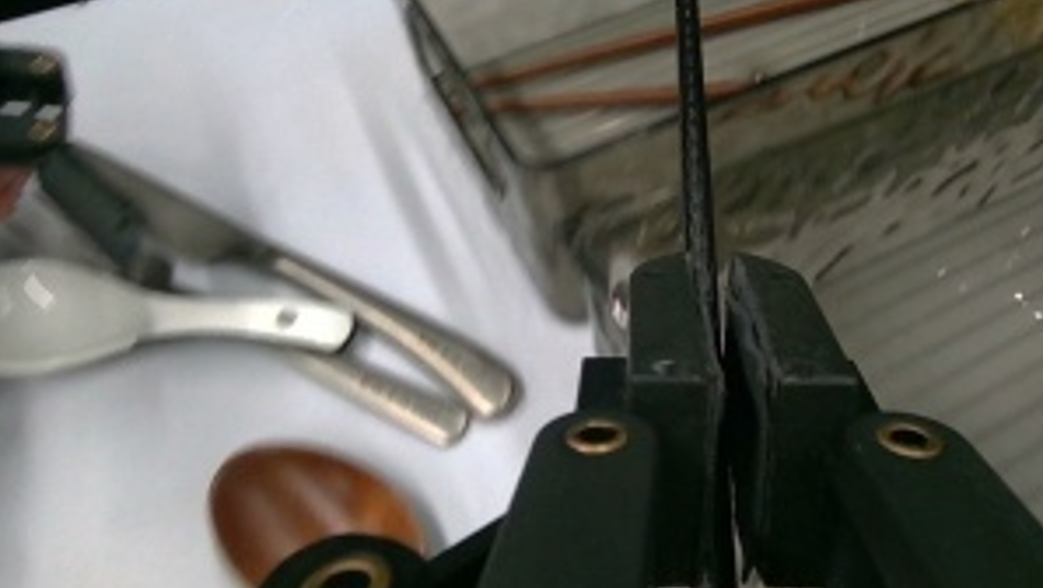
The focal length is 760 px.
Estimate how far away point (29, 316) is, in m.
0.25
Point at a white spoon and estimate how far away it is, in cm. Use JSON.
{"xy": [36, 316], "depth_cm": 25.3}
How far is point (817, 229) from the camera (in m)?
0.24
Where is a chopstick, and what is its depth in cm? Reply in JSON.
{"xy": [810, 1], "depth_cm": 35.3}
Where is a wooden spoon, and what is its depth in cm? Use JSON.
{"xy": [295, 495], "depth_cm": 20.5}
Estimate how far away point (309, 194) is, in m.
0.30
